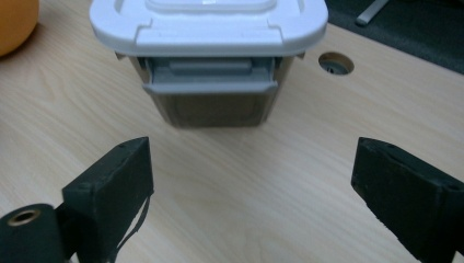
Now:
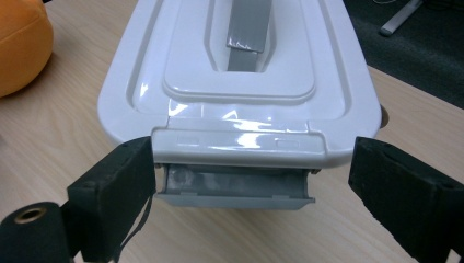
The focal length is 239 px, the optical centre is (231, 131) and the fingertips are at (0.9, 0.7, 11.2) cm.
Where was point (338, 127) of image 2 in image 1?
[293, 22]
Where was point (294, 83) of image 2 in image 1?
out of view
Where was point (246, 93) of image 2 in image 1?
[217, 4]
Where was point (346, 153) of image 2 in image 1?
[299, 38]
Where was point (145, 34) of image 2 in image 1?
out of view
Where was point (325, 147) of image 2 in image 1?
[282, 35]
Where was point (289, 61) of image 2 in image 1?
out of view
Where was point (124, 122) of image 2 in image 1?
[113, 22]
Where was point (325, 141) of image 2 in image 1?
[282, 31]
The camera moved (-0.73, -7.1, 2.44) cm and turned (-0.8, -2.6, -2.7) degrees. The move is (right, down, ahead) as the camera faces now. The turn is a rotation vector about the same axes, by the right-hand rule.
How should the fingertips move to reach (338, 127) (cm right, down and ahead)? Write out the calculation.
Same point in image 1: (293, 22)
Lens distortion: small
Corrected for the turn = (293, 22) rotated by (0.8, 2.6, 2.7) degrees = (310, 20)
Disparity in y = 20 − 127 = -107 px
Pixels from centre = 20 − 131 = -111 px
Depth = (focal length × move down − pixels from centre × move ahead) ÷ disparity = (239 × (-7.1) − (-111) × 2.44) ÷ (-107) = (-1696.9 − (-270.84)) ÷ (-107) = -1426.06 ÷ (-107) = 13.3 cm
Right of the camera = (x − centre x) × depth ÷ focal length = (338 − 231) × 13.3 ÷ 239 = 6.0 cm
Down from the camera = (y − centre y) × depth ÷ focal length = (127 − 131) × 13.3 ÷ 239 = -0.2 cm
From the fingertips = (right, down, depth) − fingertips = (6.0, -0.2, 13.3) − (0.9, 0.7, 11.2) = (5.1, -0.9, 2.1) cm
Between the fingers? no
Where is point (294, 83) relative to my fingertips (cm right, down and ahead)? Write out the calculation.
Same point in image 1: out of view, so can't triangulate
Depth by eye ≈ 14.9 cm
Right of the camera = (x − centre x) × depth ÷ focal length = (294 − 231) × 14.9 ÷ 239 = 3.9 cm
Down from the camera = (y − centre y) × depth ÷ focal length = (83 − 131) × 14.9 ÷ 239 = -3.0 cm
From the fingertips = (right, down, depth) − fingertips = (3.9, -3.0, 14.9) − (0.9, 0.7, 11.2) = (3.0, -3.7, 3.7) cm
Between the fingers? no
